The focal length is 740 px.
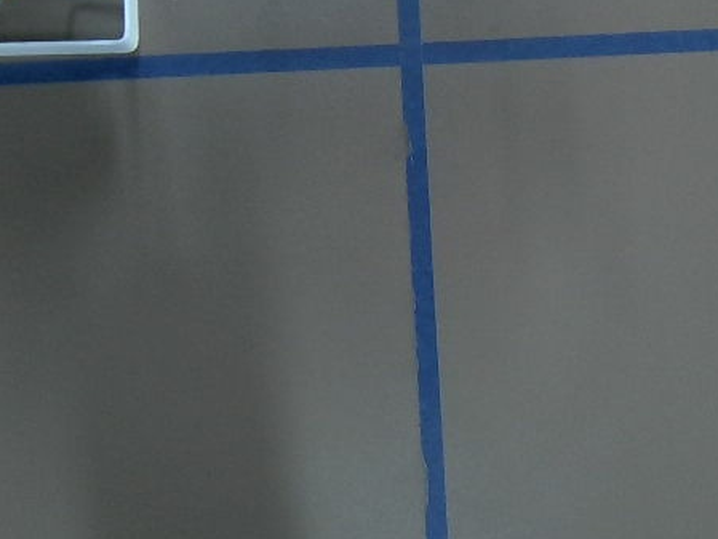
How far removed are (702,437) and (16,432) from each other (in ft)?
1.01

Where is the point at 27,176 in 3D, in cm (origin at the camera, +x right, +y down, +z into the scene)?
(-14.4, -4.1, 33.3)

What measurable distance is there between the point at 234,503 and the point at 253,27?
0.691 feet

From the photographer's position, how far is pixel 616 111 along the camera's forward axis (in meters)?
0.33

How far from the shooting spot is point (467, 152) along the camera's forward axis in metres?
0.33

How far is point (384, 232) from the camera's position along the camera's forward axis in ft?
1.08

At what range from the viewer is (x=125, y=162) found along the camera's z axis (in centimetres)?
33.2

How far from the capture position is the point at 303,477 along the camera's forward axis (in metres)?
0.33

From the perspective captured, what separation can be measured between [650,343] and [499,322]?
0.228 feet

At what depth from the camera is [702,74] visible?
12.77 inches

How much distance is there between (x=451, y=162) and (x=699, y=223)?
0.12 meters

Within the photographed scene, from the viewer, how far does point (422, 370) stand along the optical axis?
0.33 metres

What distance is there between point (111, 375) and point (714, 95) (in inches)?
11.72

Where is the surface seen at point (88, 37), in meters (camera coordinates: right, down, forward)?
(-0.117, -0.101, 0.329)

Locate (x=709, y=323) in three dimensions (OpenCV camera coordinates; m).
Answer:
(0.160, 0.025, 0.328)

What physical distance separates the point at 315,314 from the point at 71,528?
0.14 metres

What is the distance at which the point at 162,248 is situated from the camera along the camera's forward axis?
33.2 cm

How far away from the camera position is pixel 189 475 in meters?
0.34
